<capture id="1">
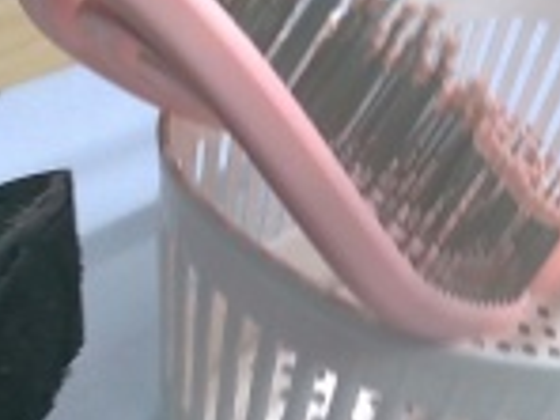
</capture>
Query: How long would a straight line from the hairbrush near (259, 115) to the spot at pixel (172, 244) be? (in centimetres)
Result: 6.7 centimeters
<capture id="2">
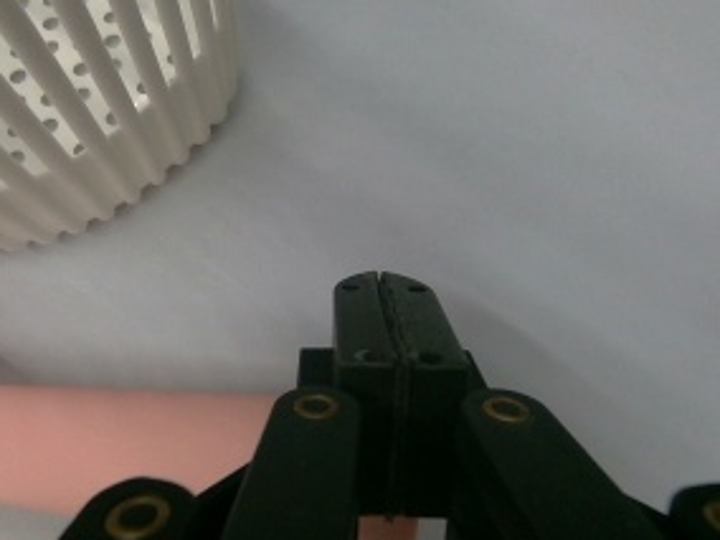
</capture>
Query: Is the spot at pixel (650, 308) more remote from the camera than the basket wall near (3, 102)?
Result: yep
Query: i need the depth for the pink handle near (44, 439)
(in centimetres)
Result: 8.9 centimeters
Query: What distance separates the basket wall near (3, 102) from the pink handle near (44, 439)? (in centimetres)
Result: 5.6 centimeters
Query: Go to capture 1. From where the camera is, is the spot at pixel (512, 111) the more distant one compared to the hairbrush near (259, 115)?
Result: yep
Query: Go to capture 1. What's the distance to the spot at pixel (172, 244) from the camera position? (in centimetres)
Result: 16.1 centimeters
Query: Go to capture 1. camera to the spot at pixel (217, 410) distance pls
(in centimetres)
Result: 17.8 centimeters
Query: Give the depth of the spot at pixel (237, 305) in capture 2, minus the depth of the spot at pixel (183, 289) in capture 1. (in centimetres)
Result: -3.3 centimeters
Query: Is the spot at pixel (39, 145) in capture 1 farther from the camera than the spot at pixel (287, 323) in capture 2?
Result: yep
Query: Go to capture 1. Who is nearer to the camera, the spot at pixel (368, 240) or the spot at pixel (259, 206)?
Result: the spot at pixel (368, 240)
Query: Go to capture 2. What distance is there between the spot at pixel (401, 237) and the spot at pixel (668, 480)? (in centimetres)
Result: 8.0 centimeters
